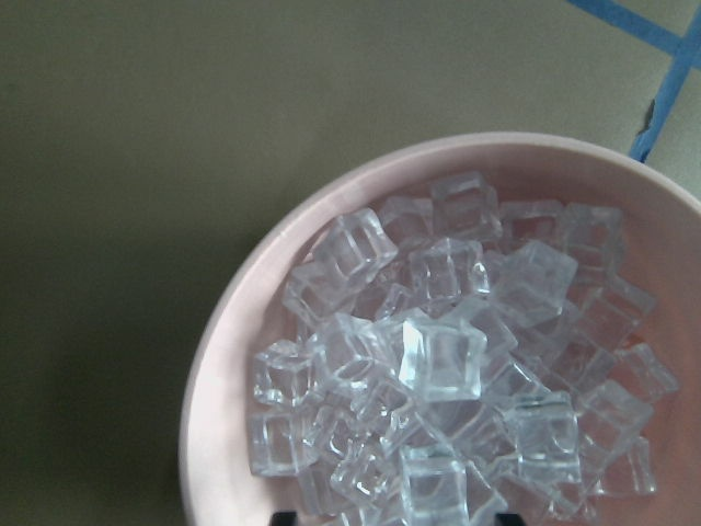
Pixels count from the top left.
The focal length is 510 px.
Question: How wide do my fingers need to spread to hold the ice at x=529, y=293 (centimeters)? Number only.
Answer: 2.5

